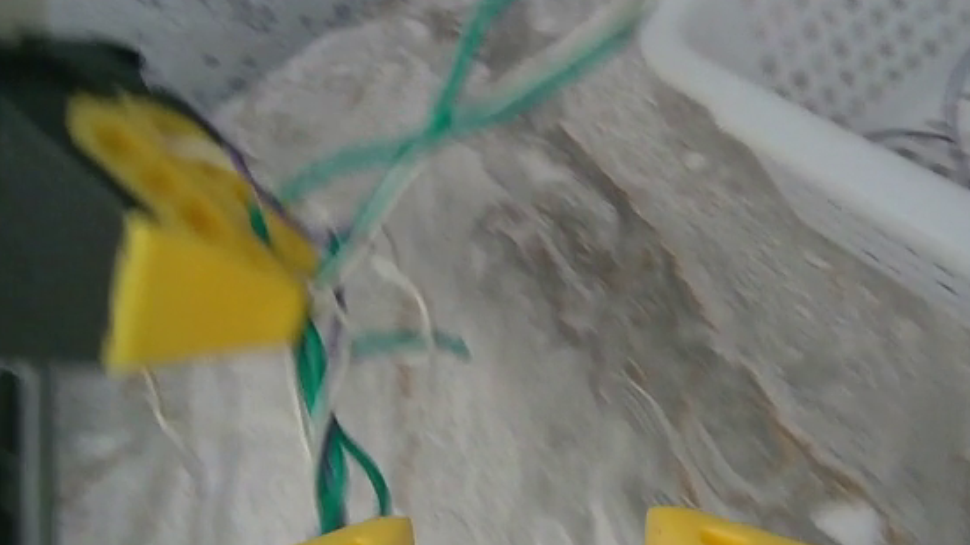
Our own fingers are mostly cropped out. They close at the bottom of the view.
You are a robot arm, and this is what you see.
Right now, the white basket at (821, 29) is 24 cm from the gripper tips.
